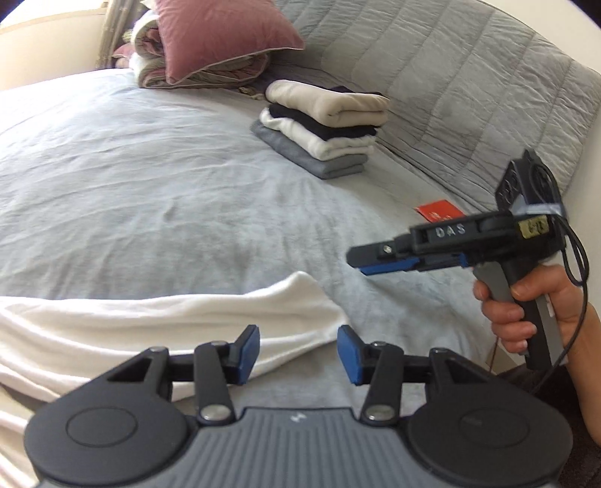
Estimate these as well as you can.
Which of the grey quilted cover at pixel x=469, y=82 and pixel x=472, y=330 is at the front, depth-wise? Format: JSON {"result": "pixel x=472, y=330"}
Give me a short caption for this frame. A hand-held gripper works over a bed with clothes laid out and folded on it.
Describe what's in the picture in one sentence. A gripper's jaws reach over a grey-covered bed with a white cloth lying flat, a stack of folded fabric and a pink pillow, while a hand at right holds another black device marked DAS.
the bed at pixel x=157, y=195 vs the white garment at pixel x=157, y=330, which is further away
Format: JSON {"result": "bed"}
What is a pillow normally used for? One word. Sleeping
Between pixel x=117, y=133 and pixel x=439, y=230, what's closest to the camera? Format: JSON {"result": "pixel x=439, y=230"}
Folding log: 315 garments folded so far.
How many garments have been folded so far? 315 garments
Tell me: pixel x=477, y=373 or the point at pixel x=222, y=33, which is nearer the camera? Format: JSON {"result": "pixel x=477, y=373"}
